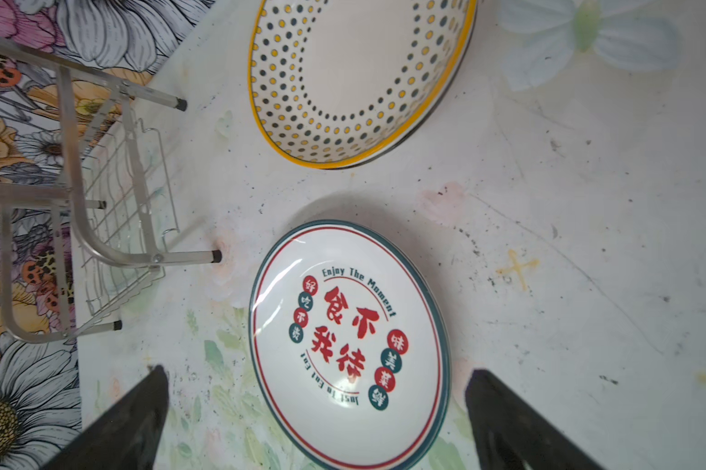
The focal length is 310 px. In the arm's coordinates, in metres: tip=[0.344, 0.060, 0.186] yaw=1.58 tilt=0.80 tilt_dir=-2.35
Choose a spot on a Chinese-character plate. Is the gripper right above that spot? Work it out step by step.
Chinese-character plate: at (349, 347)
Going straight down, the gripper lands at: (451, 293)
Error right in the picture ~ -0.085 m
Error up in the picture ~ -0.051 m
Picture right, in the arm's axes = (cos(yaw), sin(yaw)) = (cos(1.58), sin(1.58)) = (-0.009, 1.000)
Picture up, in the arm's axes = (-sin(yaw), cos(yaw)) = (-1.000, -0.009)
Move = error right * picture right + error up * picture up = -0.085 * (-0.009, 1.000) + (-0.051) * (-1.000, -0.009) = (0.052, -0.085) m
Goal = tip + move = (0.344, 0.060) + (0.052, -0.085) = (0.396, -0.025) m
Distance to move = sqrt(0.052**2 + (-0.085)**2) = 0.100 m
Lined up (within 0.02 m)? 0.100 >= 0.02, so no
